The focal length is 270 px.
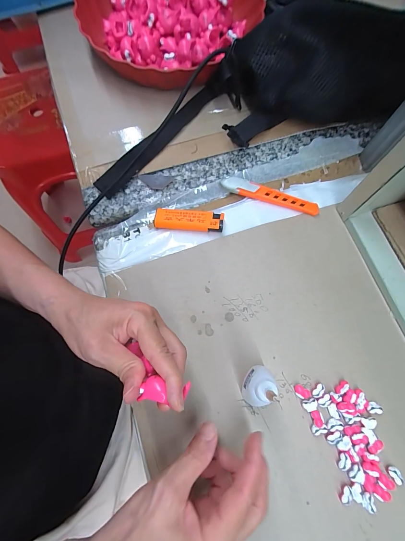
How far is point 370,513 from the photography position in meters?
0.24

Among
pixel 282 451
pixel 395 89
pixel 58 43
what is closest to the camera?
pixel 282 451

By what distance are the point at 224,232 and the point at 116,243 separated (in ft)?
0.42

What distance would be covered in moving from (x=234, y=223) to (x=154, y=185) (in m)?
0.11

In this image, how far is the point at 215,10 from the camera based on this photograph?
1.179ft

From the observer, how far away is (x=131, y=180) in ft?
1.12

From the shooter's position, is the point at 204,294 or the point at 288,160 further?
the point at 288,160

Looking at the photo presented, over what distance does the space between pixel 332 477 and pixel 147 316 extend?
8.88 inches

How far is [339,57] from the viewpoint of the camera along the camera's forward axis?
0.935 feet

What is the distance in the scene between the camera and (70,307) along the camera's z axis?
22.7 centimetres

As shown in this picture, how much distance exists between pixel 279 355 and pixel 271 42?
33.2 centimetres

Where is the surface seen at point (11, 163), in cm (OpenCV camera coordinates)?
(-45.0, -25.2, 63.7)

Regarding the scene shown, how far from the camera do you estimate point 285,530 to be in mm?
237

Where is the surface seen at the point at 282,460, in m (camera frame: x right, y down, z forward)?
(0.076, 0.178, 0.255)

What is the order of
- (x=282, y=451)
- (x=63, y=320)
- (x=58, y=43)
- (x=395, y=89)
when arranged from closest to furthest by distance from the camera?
(x=63, y=320), (x=282, y=451), (x=395, y=89), (x=58, y=43)

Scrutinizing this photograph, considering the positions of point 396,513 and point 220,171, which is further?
point 220,171

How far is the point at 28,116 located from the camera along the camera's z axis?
0.67 metres

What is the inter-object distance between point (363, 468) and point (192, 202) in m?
0.32

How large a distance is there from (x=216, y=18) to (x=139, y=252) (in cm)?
34.2

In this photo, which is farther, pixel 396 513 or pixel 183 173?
pixel 183 173

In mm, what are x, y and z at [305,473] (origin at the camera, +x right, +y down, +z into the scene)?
(96, 188, 251)

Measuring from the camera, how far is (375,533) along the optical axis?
0.23 meters

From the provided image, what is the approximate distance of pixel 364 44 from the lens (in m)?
0.28
